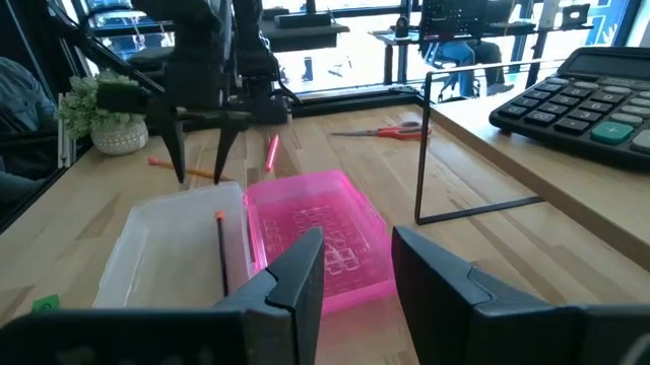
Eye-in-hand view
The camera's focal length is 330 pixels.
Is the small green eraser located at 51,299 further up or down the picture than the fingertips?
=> The small green eraser located at 51,299 is further down in the picture.
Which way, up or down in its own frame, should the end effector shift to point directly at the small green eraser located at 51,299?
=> Go down.
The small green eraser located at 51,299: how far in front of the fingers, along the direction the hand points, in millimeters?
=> Around 165 millimeters forward.
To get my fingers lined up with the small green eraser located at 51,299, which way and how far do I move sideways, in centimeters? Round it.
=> From here, 29 centimeters left.
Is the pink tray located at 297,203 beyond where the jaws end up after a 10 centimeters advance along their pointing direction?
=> Yes.
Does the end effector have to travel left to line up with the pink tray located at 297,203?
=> Yes.
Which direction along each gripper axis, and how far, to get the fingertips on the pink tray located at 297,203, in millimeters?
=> It's 55 millimeters left, 126 millimeters down and 315 millimeters forward in the gripper's frame.
